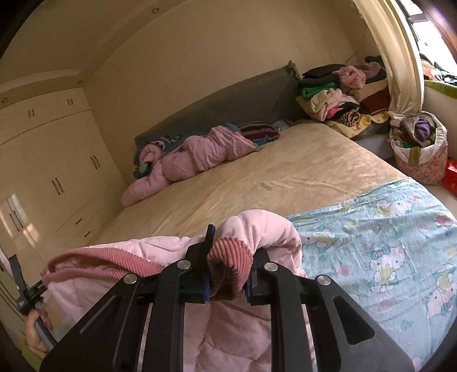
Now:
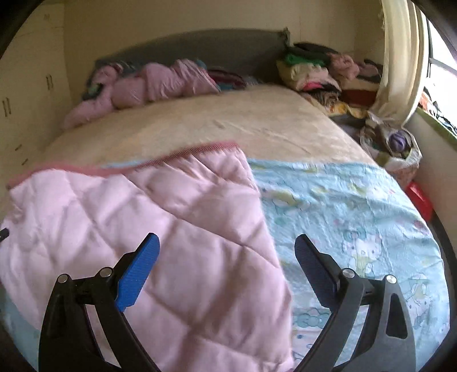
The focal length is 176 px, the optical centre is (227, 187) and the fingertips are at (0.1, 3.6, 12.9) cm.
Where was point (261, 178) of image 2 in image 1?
[306, 228]
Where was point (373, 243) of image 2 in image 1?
[396, 254]
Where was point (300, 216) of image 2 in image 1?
[336, 250]
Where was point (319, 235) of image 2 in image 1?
[351, 261]
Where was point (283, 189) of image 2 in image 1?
[322, 233]
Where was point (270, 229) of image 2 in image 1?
[316, 266]
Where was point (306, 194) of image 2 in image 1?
[340, 231]
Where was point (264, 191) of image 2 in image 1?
[308, 239]
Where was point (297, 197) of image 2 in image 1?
[333, 237]
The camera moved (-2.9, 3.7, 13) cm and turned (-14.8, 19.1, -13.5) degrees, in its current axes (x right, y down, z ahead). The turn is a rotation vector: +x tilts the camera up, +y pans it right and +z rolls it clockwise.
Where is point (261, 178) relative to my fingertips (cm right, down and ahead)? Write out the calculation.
In image 1: (306, 228)
Lens distortion: too large to triangulate
Estimated depth ≈ 35.6 cm
Right of the camera = (x − centre x) × depth / focal length = (261 − 227) × 35.6 / 176 = 6.9 cm
Down from the camera = (y − centre y) × depth / focal length = (178 − 187) × 35.6 / 176 = -1.8 cm
From the fingertips = (right, down, depth) − fingertips = (6.9, -1.8, 35.6) − (0.1, 3.6, 12.9) = (6.8, -5.4, 22.7) cm
Would the fingertips close on that exact spot? no
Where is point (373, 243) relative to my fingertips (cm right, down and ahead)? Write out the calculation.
In image 1: (396, 254)
Lens distortion: too large to triangulate
Estimated depth ≈ 21.0 cm
Right of the camera ≈ 24.9 cm
Down from the camera ≈ 9.4 cm
From the fingertips = (right, down, depth) − fingertips = (24.9, 9.4, 21.0) − (0.1, 3.6, 12.9) = (24.8, 5.8, 8.1) cm
Would the fingertips close on that exact spot? no
